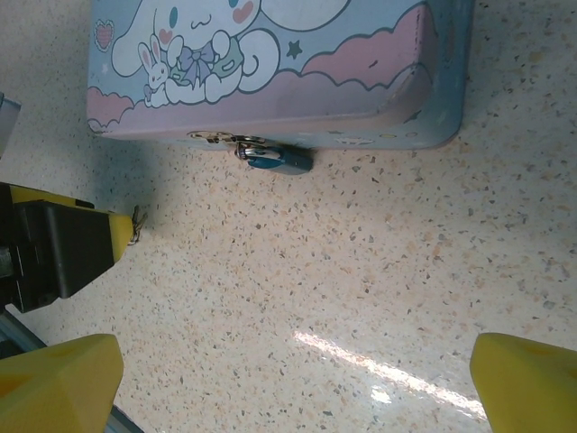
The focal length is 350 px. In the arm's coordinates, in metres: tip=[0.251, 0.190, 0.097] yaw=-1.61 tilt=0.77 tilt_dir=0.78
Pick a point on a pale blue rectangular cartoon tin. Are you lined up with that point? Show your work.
Pale blue rectangular cartoon tin: at (297, 63)
Where the gripper would land if lowered vertically: (402, 298)
Gap right in the image ≈ -0.005 m
Gap up in the image ≈ 0.083 m
Image right, in the arm's axes = (cos(yaw), sin(yaw)) = (cos(-1.61), sin(-1.61)) = (-0.039, -0.999)
Image up, in the arm's axes = (-sin(yaw), cos(yaw)) = (0.999, -0.039)
Move = gap right * image right + gap up * image up = -0.005 * (-0.039, -0.999) + 0.083 * (0.999, -0.039) = (0.083, 0.002) m
Goal = tip + move = (0.251, 0.190) + (0.083, 0.002) = (0.334, 0.192) m
Distance to move = sqrt(0.083^2 + 0.002^2) = 0.083 m
Lined up (within 0.02 m)? 0.083 >= 0.02, so no
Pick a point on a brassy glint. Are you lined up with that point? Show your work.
Brassy glint: at (261, 152)
Where the gripper would land if lowered vertically: (402, 298)
Gap right in the image ≈ -0.052 m
Gap up in the image ≈ 0.069 m
Image right, in the arm's axes = (cos(yaw), sin(yaw)) = (cos(-1.61), sin(-1.61)) = (-0.039, -0.999)
Image up, in the arm's axes = (-sin(yaw), cos(yaw)) = (0.999, -0.039)
Move = gap right * image right + gap up * image up = -0.052 * (-0.039, -0.999) + 0.069 * (0.999, -0.039) = (0.071, 0.049) m
Goal = tip + move = (0.251, 0.190) + (0.071, 0.049) = (0.322, 0.239) m
Distance to move = sqrt(0.071^2 + 0.049^2) = 0.086 m
Lined up (within 0.02 m)? 0.086 >= 0.02, so no
